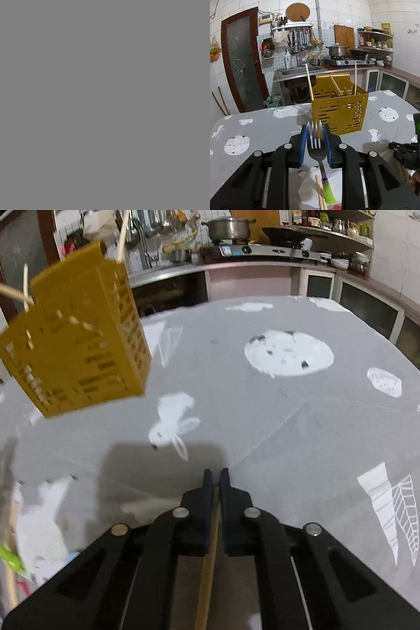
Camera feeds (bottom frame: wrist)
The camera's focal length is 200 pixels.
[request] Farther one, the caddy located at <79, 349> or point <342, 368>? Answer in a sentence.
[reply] Ranking the caddy located at <79, 349> and point <342, 368> by depth, the farther comes out as point <342, 368>.
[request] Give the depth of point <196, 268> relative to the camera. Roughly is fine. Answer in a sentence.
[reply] Point <196, 268> is at a depth of 71 cm.
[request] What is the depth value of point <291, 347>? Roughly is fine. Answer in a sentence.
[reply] The scene depth at point <291, 347> is 21 cm.
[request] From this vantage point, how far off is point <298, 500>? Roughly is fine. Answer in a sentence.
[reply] In camera coordinates, point <298, 500> has a depth of 11 cm.
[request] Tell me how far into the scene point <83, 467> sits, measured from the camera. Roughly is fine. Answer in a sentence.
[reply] In this image, the depth of point <83, 467> is roughly 14 cm.
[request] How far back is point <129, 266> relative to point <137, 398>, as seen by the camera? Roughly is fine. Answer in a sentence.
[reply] The distance from the camera to point <129, 266> exceeds that to point <137, 398> by 77 cm.
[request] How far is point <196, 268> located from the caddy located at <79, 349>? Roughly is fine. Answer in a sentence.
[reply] The Euclidean distance from point <196, 268> to the caddy located at <79, 349> measures 84 cm.
